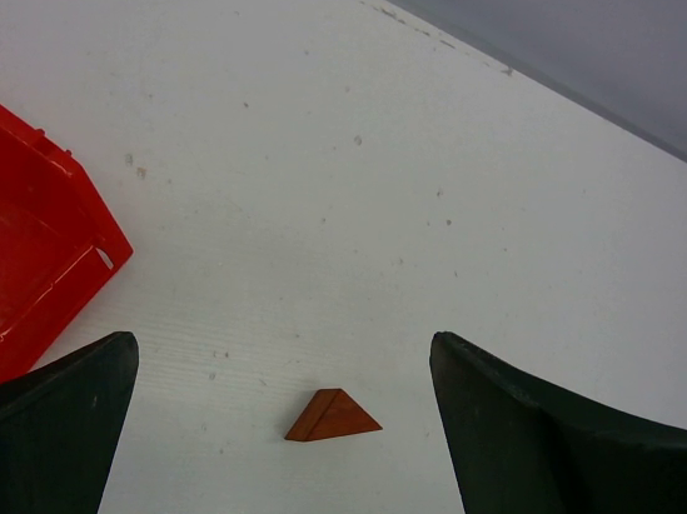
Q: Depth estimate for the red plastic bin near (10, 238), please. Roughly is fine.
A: Roughly 11 inches.
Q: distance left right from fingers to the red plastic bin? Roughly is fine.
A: 6 inches left.
